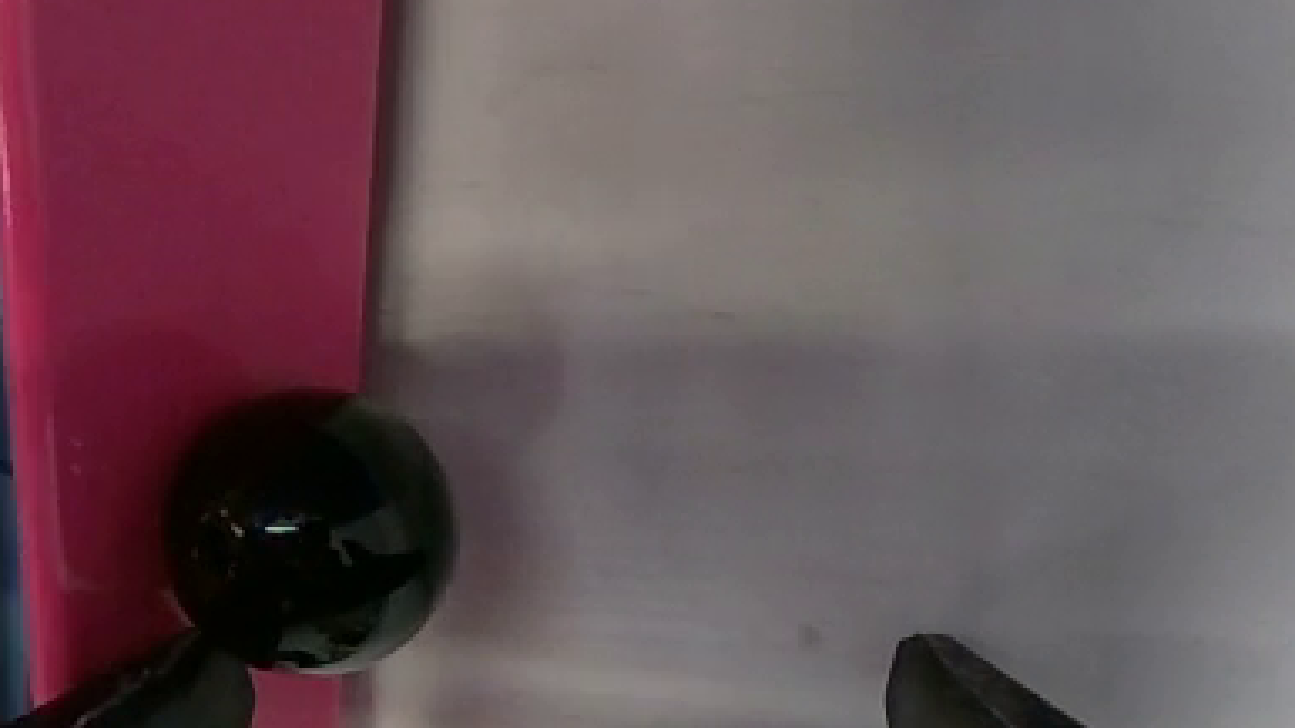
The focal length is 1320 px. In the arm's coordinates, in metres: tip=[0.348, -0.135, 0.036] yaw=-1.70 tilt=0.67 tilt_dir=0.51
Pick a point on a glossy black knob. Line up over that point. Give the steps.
Glossy black knob: at (306, 528)
Where the gripper would land: (641, 590)
Error right in the picture: about -0.019 m
Error up in the picture: about 0.020 m
Picture right, in the arm's axes = (cos(yaw), sin(yaw)) = (cos(-1.70), sin(-1.70)) = (-0.129, -0.992)
Picture up, in the arm's axes = (-sin(yaw), cos(yaw)) = (0.992, -0.129)
Move = error right * picture right + error up * picture up = -0.019 * (-0.129, -0.992) + 0.020 * (0.992, -0.129) = (0.022, 0.016) m
New position = tip + move = (0.348, -0.135) + (0.022, 0.016) = (0.370, -0.119) m
Length of the move = sqrt(0.022^2 + 0.016^2) = 0.027 m
Lined up before moving (within 0.02 m)? 0.027 >= 0.02, so no
